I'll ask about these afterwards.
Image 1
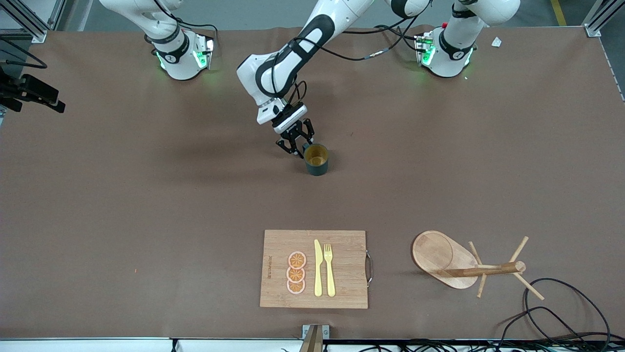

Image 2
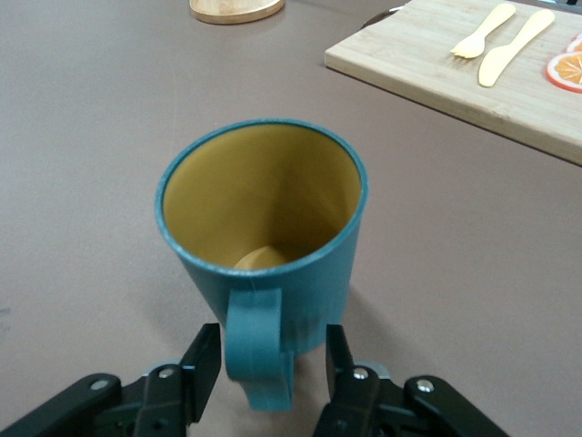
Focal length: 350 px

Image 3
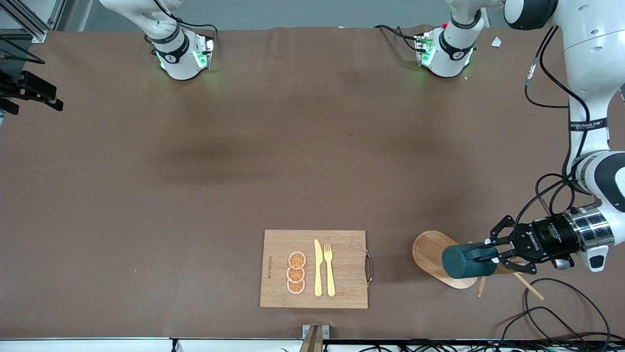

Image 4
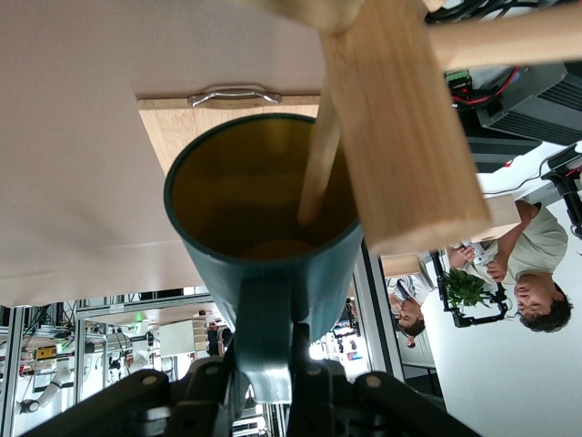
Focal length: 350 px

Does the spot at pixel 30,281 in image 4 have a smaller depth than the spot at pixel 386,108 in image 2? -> nope
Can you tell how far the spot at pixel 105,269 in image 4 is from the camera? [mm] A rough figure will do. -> 1159
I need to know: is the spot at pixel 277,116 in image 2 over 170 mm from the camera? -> yep
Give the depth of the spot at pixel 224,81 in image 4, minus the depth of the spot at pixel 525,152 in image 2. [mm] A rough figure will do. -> 145
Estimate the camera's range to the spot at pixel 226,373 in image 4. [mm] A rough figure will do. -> 117
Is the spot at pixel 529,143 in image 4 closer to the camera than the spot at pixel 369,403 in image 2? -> nope
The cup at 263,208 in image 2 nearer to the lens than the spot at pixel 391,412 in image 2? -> nope
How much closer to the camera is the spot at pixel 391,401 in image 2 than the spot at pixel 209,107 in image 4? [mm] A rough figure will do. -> 336
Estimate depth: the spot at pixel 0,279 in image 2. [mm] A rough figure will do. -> 233
